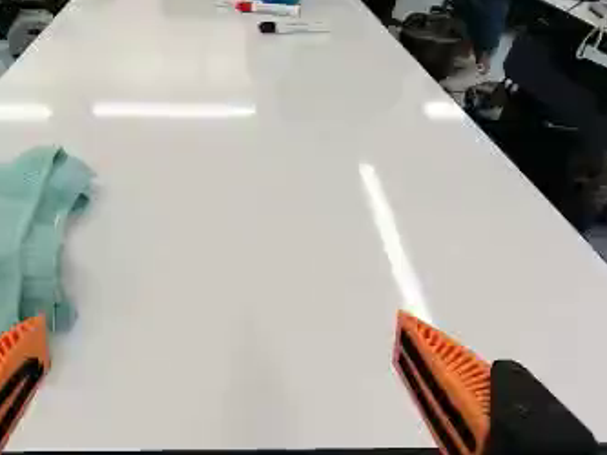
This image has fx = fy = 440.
Operator: What's the z-distance of the surface at (x=124, y=339) from the camera? Answer in inches.
Robot: Roughly 9.3 in.
Operator: How far does the white table at pixel (x=216, y=197) lie from the point of view of this shot? Answer in inches.
Robot: Looks like 14.1 in.
Operator: closest to cam between the surface at (x=434, y=394) and the surface at (x=117, y=352)?
Robot: the surface at (x=434, y=394)
Operator: which is deeper the surface at (x=276, y=212) or the surface at (x=241, y=68)
Robot: The surface at (x=241, y=68) is deeper.
Operator: Is it the surface at (x=533, y=450) or the surface at (x=606, y=417) that's farther from the camera?
Robot: The surface at (x=606, y=417) is further.
Operator: Distance of the surface at (x=533, y=450) relative to the white table at pixel (x=216, y=197)? Answer in inches.
Robot: About 11.1 in.
